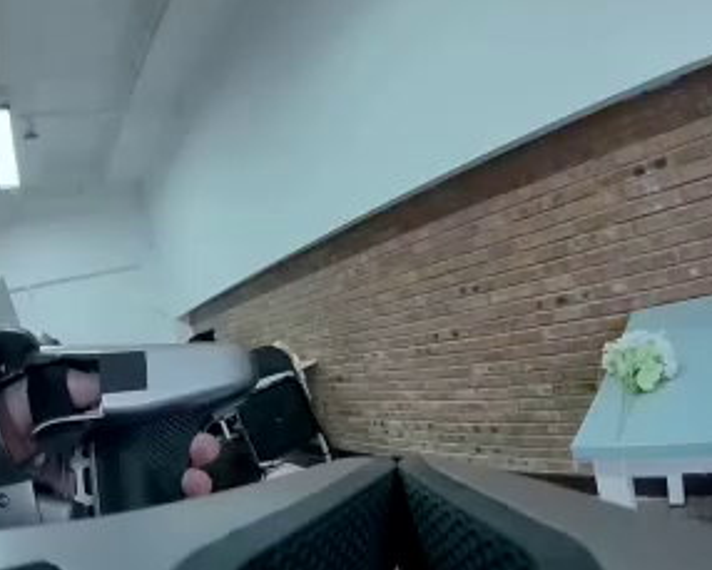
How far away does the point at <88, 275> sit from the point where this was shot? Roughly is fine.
382 centimetres, roughly.

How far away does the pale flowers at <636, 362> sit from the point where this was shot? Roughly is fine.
59 centimetres, roughly.

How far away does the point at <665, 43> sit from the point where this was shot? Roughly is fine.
72 centimetres, roughly.

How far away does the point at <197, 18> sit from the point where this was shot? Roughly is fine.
212 centimetres, roughly.

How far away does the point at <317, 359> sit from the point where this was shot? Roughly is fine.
246 centimetres, roughly.

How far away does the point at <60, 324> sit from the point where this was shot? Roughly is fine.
360 centimetres, roughly.

